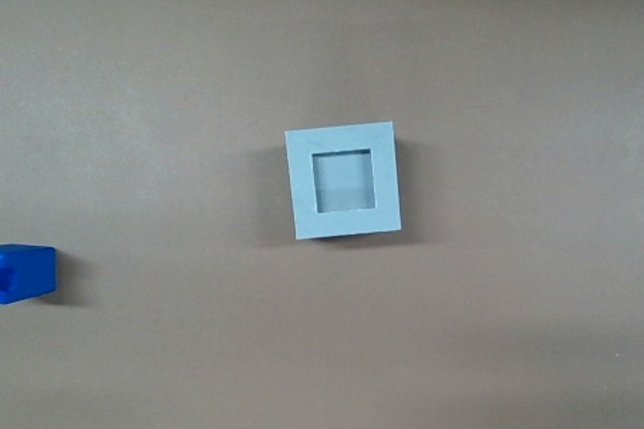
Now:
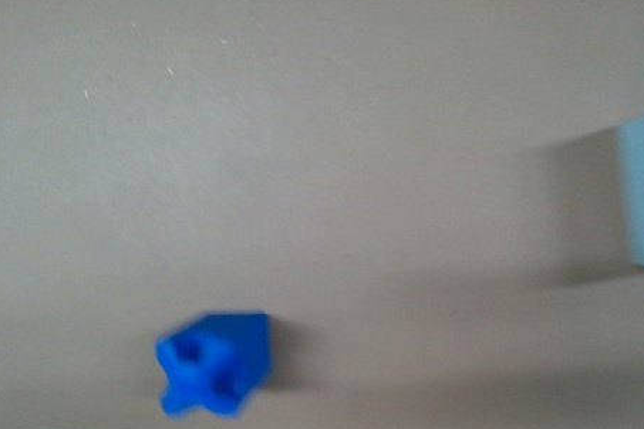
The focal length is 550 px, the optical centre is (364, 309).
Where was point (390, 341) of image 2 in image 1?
[141, 275]
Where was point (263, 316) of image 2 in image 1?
[53, 248]
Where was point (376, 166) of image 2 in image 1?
[135, 153]
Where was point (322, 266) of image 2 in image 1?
[96, 218]
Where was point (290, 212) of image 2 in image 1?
[75, 179]
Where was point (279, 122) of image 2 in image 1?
[70, 116]
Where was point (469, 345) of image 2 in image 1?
[196, 282]
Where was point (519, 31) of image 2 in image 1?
[232, 75]
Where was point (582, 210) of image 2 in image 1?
[271, 197]
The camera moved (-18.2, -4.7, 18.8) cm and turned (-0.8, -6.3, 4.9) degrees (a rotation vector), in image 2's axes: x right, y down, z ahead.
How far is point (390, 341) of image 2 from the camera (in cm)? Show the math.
Match in image 1: (141, 275)
Lens distortion: small
With the camera's turn undone = (141, 275) rotated by (0.8, 6.3, -4.9) degrees = (206, 285)
Disparity in x = 206 - 390 = -184 px
Pixels from centre = 206 - 364 = -158 px
Depth = (focal length * move right - pixels from centre * move ahead) / disparity = (550 * (-18.2) - (-158) * 18.8) / (-184) = (-10010 - (-2970.4)) / (-184) = -7039.6 / (-184) = 38.3 cm
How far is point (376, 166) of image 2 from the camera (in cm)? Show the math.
Match in image 1: (135, 153)
Lens distortion: small
With the camera's turn undone = (135, 153) rotated by (0.8, 6.3, -4.9) degrees = (190, 168)
Disparity in x = 190 - 376 = -186 px
Pixels from centre = 190 - 364 = -174 px
Depth = (focal length * move right - pixels from centre * move ahead) / disparity = (550 * (-18.2) - (-174) * 18.8) / (-186) = (-10010 - (-3271.2)) / (-186) = -6738.8 / (-186) = 36.2 cm
